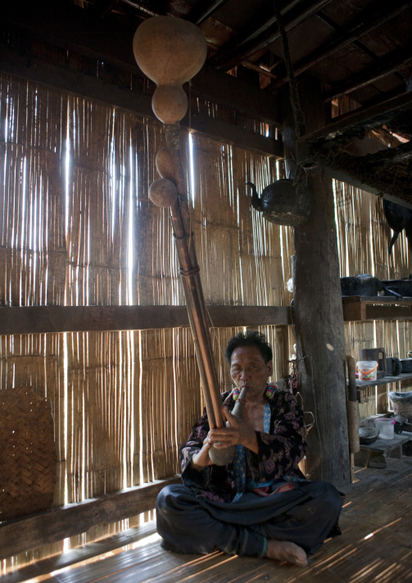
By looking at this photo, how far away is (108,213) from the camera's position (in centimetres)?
288

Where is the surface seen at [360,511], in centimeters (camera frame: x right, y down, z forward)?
(105, 149, 290)

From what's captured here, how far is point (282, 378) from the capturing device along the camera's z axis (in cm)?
378

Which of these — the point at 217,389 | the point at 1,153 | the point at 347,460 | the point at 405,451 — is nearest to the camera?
the point at 217,389

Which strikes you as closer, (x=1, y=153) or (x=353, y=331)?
(x=1, y=153)

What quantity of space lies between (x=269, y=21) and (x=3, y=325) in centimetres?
251

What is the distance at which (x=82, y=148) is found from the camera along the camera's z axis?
9.18 ft

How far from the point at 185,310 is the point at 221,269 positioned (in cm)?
58

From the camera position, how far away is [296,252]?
357cm

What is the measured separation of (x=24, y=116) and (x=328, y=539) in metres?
3.10

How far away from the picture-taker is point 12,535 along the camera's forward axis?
2270 mm

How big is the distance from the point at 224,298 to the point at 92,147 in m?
1.50

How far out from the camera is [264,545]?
2266 millimetres

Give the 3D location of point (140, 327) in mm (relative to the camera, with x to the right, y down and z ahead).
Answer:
(-433, 238, 2817)

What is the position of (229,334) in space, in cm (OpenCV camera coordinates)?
(19, 35, 345)

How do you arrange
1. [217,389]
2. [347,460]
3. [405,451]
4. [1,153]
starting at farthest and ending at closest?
[405,451] > [347,460] > [1,153] > [217,389]

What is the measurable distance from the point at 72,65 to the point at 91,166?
68 centimetres

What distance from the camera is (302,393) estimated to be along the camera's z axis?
3.49m

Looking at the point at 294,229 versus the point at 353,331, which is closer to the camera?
the point at 294,229

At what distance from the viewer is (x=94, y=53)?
108 inches

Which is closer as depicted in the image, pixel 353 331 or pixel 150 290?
pixel 150 290

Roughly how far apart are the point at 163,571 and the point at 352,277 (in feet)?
9.30

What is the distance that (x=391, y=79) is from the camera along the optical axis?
381 centimetres
